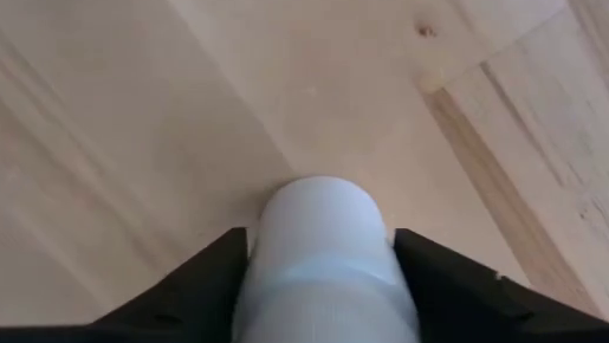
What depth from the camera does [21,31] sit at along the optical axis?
0.110 m

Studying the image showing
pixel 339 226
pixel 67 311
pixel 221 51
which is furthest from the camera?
pixel 67 311

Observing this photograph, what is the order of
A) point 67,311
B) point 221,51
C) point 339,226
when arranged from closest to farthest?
point 339,226 < point 221,51 < point 67,311

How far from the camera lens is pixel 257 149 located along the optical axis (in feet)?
0.394

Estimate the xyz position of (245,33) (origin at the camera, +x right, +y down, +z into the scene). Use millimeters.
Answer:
(-17, -39, 109)

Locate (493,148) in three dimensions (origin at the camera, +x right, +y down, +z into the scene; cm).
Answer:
(5.7, -0.7, 11.8)

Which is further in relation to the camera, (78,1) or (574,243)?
(574,243)

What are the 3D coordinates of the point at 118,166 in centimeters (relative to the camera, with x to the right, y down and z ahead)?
(-6.1, -0.2, 12.3)

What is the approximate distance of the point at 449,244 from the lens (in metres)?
0.129

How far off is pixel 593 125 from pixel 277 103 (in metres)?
0.093

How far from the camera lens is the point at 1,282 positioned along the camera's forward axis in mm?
138

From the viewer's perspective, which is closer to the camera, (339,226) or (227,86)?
(339,226)

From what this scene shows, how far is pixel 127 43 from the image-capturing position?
110mm

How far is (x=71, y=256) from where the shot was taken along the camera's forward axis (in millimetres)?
134

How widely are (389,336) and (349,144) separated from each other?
0.067m

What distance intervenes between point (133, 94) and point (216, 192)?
0.040m

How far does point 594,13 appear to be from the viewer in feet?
0.348

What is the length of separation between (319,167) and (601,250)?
0.315 ft

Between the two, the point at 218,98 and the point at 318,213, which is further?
the point at 218,98

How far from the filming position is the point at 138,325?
55mm

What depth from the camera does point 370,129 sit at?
0.385 ft

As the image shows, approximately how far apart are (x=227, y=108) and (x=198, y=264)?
0.174 feet

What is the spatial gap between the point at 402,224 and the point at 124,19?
0.105m
